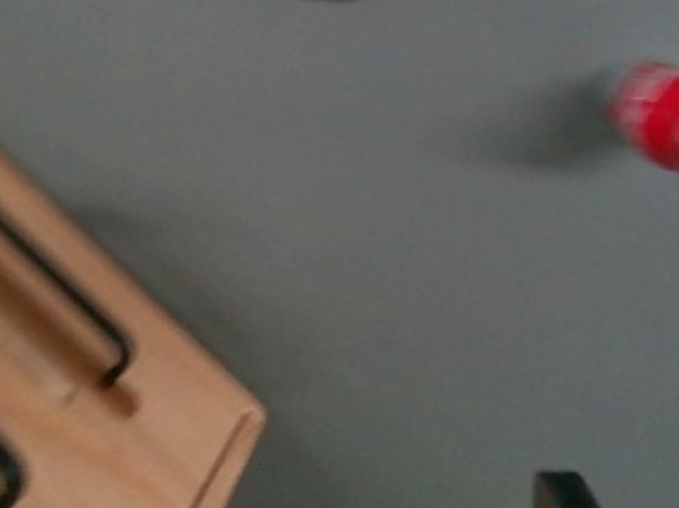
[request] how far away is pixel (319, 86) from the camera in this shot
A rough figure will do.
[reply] about 608 mm
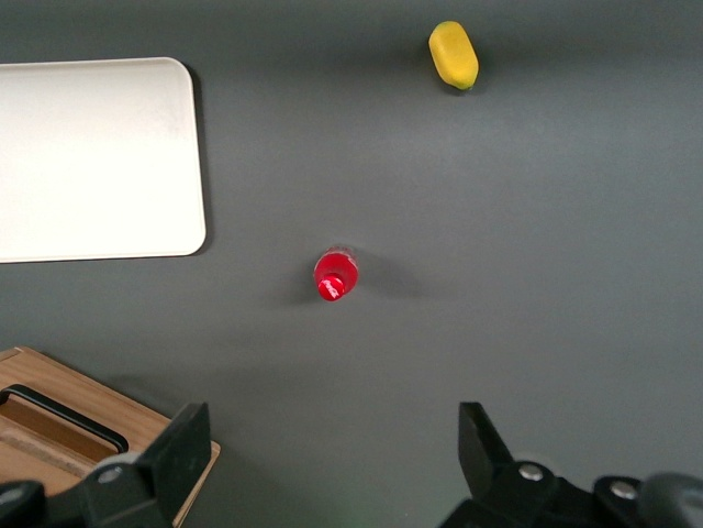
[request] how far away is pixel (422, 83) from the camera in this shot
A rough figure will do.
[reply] about 579 mm
